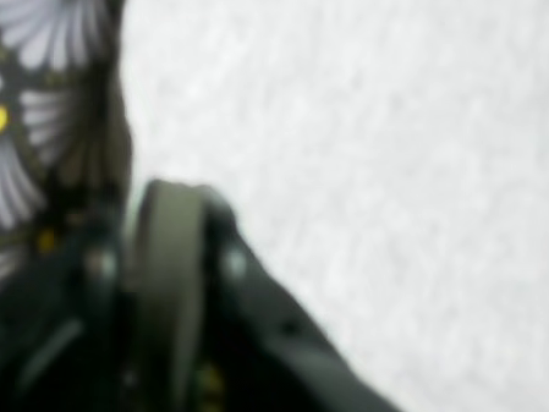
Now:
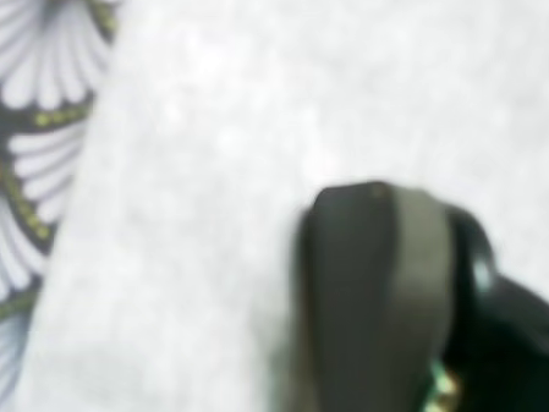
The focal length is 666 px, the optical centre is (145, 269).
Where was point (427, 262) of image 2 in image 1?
moved
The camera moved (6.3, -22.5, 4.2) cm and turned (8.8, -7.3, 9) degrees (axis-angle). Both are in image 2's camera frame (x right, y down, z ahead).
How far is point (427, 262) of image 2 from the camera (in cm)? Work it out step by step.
Match in image 1: it moved, so can't triangulate
Estimated depth ~ 7.8 cm
